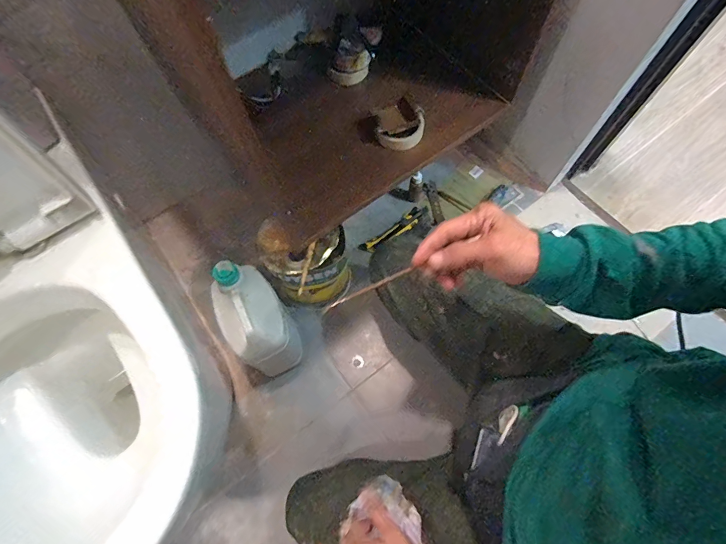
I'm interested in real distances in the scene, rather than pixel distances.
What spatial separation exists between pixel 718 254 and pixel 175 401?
698mm

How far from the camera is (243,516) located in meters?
0.717

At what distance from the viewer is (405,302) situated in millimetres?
610

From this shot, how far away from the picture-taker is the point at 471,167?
0.948 m

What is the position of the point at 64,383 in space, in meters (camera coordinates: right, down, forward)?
(-0.452, 0.168, 0.567)

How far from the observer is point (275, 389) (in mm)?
798

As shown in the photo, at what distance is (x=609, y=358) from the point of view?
1.340 ft

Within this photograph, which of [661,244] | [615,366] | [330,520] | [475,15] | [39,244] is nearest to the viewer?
[661,244]

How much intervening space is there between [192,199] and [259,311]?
1.244 ft

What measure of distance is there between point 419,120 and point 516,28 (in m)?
0.242

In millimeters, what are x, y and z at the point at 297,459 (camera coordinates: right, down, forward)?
(-133, 380, 757)

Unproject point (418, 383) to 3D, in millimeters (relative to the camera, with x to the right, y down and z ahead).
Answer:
(116, 232, 779)

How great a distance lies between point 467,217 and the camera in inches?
14.07

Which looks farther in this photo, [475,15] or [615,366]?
[475,15]

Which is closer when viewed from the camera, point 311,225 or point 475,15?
point 475,15

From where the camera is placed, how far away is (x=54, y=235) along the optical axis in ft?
1.585

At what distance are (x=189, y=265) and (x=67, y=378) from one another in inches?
14.03

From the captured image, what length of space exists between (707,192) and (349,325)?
91.6 cm

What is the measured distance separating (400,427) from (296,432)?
214 millimetres

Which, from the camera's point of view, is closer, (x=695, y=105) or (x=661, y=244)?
(x=661, y=244)

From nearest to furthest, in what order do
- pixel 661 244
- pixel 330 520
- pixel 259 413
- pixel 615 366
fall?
pixel 661 244
pixel 615 366
pixel 330 520
pixel 259 413

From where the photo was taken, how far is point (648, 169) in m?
0.938

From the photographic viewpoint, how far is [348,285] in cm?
83.3
